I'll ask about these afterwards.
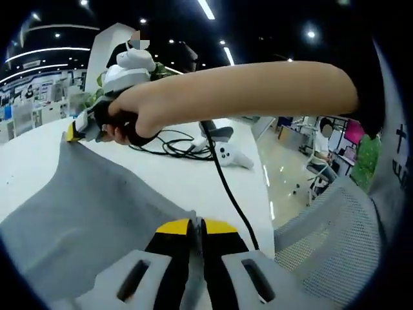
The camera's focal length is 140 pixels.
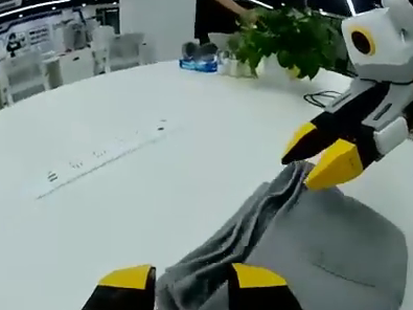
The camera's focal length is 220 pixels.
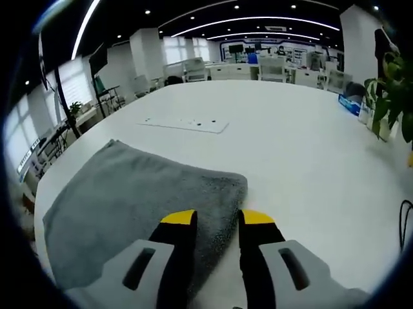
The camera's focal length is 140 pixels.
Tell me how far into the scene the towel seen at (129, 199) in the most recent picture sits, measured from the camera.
Roughly 15.0 cm

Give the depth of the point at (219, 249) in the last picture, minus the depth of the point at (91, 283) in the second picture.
-4.6 cm

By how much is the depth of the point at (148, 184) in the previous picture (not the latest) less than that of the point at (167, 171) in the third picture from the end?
7.0 cm

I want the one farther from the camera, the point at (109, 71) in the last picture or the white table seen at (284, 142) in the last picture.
The point at (109, 71) in the last picture

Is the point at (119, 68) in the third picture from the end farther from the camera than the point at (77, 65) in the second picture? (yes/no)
No

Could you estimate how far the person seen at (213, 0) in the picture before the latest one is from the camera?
Roughly 128.3 cm

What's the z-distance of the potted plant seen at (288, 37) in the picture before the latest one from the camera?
Roughly 58.3 cm

